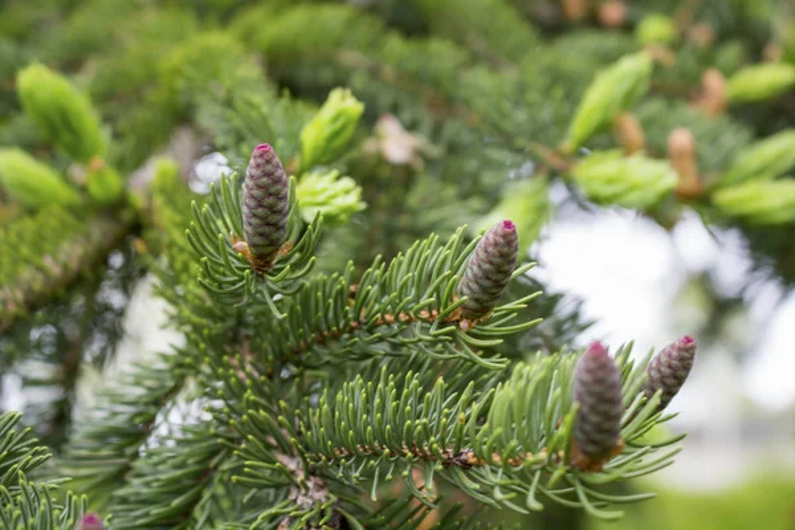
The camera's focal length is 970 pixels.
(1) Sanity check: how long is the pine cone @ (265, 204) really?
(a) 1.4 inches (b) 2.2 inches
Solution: (a)
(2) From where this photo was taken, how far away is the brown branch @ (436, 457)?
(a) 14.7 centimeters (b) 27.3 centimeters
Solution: (b)
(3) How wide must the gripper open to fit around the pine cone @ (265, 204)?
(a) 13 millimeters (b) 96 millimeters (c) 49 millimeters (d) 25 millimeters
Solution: (a)
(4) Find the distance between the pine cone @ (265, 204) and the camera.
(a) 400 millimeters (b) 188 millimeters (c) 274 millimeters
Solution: (c)
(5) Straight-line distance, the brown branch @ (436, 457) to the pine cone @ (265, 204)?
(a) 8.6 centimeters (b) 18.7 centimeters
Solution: (a)
